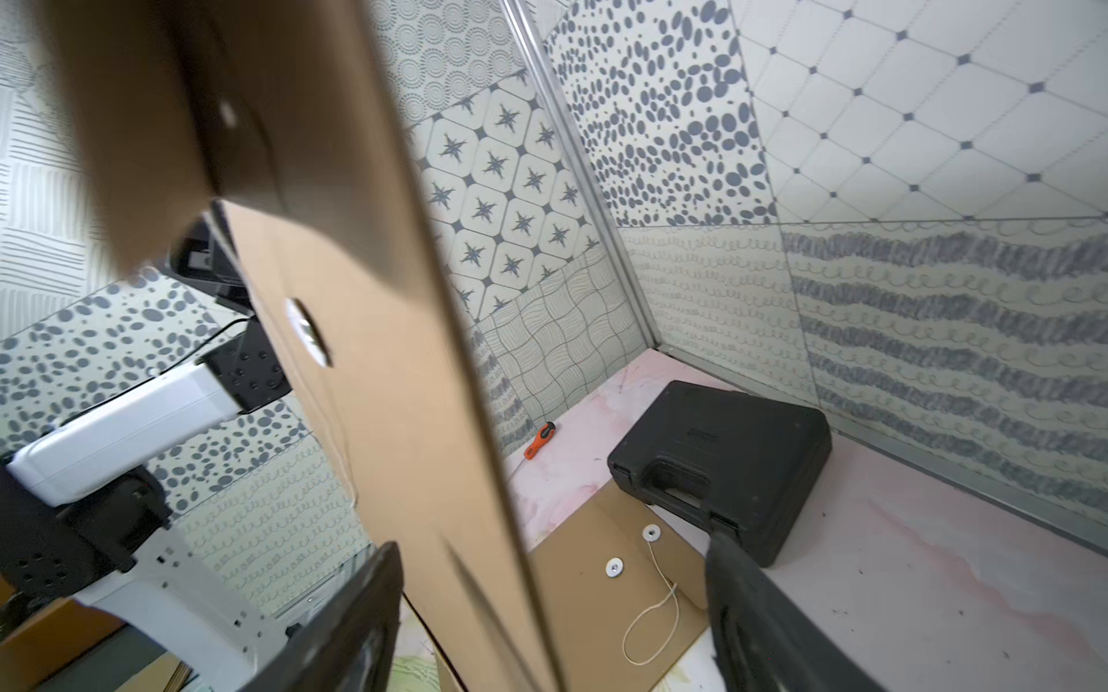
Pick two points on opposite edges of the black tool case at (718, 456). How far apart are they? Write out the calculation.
Actual span ≈ 18.5 cm
Edges: (685, 519), (752, 396)
Span in pixels = √((752 - 685)² + (519 - 396)²) = 140 px
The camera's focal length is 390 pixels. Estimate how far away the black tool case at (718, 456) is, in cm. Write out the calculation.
Distance = focal length · actual span / span in pixels = 390 · 18.5 / 140 = 51.5 cm
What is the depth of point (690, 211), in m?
0.590
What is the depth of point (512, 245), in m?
0.769
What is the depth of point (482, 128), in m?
0.703
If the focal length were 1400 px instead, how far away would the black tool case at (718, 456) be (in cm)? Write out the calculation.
Distance = focal length · actual span / span in pixels = 1400 · 18.5 / 140 = 185.0 cm
